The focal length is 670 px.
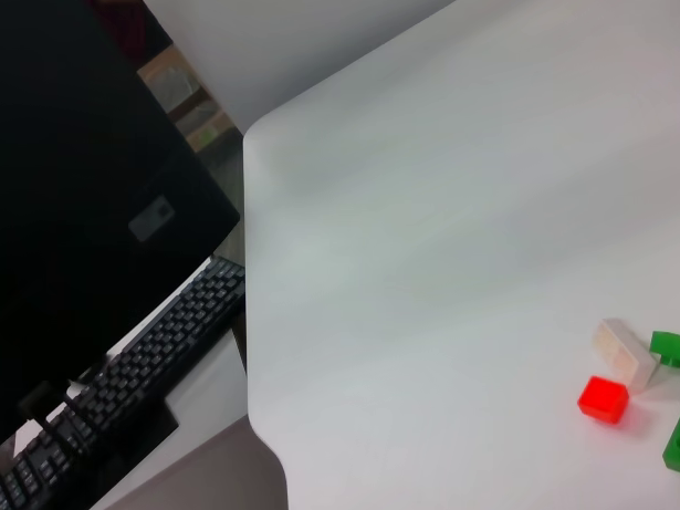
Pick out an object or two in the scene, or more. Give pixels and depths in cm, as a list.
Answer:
- keyboard (110, 391): 82.7 cm

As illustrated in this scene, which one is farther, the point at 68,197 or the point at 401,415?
the point at 68,197

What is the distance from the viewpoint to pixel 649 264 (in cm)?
34.0

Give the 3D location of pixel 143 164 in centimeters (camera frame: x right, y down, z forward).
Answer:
(-20.4, -9.4, 70.3)

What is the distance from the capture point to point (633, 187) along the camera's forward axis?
1.244 ft

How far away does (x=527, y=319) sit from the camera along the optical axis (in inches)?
14.02

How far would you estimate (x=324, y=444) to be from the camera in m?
0.372

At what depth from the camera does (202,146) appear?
7.842 feet

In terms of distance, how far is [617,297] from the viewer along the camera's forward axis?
0.337 meters

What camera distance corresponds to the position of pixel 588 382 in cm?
30.0

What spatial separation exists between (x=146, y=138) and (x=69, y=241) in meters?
0.130

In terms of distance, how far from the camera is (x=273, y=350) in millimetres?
449

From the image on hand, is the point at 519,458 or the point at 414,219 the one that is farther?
the point at 414,219

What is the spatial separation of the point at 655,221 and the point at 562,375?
4.00 inches

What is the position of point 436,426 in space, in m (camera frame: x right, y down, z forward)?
(0.049, 0.088, 0.342)

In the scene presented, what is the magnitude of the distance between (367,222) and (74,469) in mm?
496

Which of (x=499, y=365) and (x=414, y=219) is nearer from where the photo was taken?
(x=499, y=365)

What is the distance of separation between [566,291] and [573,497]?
0.112 metres
